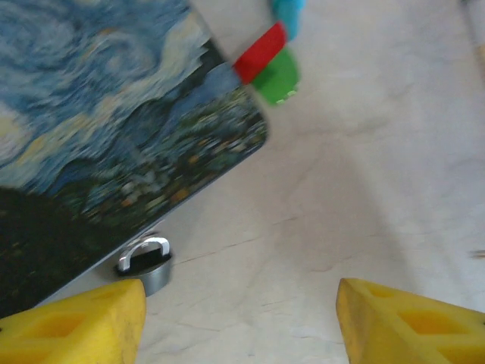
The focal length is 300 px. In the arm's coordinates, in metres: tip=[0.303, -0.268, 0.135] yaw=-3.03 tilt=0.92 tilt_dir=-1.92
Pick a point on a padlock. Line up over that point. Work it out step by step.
Padlock: at (150, 267)
Where the gripper would land: (155, 292)
Gap right in the picture ≈ -0.008 m
Gap up in the picture ≈ 0.013 m
Picture right, in the arm's axes = (cos(yaw), sin(yaw)) = (cos(-3.03), sin(-3.03)) = (-0.994, -0.111)
Picture up, in the arm's axes = (-sin(yaw), cos(yaw)) = (0.111, -0.994)
Move = gap right · picture right + gap up · picture up = -0.008 · (-0.994, -0.111) + 0.013 · (0.111, -0.994) = (0.009, -0.012) m
Goal = tip + move = (0.303, -0.268) + (0.009, -0.012) = (0.312, -0.280) m
Length of the move = √(0.009² + (-0.012)²) = 0.015 m
Lined up before the move (within 0.02 m)? 0.015 < 0.02, so yes
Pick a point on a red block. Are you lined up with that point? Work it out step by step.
Red block: at (255, 60)
Where the gripper would land: (155, 292)
Gap right in the picture ≈ 0.055 m
Gap up in the picture ≈ 0.170 m
Picture right, in the arm's axes = (cos(yaw), sin(yaw)) = (cos(-3.03), sin(-3.03)) = (-0.994, -0.111)
Picture up, in the arm's axes = (-sin(yaw), cos(yaw)) = (0.111, -0.994)
Move = gap right · picture right + gap up · picture up = 0.055 · (-0.994, -0.111) + 0.170 · (0.111, -0.994) = (-0.036, -0.175) m
Goal = tip + move = (0.303, -0.268) + (-0.036, -0.175) = (0.267, -0.443) m
Length of the move = √((-0.036)² + (-0.175)²) = 0.179 m
Lined up (within 0.02 m)? 0.179 ≥ 0.02, so no
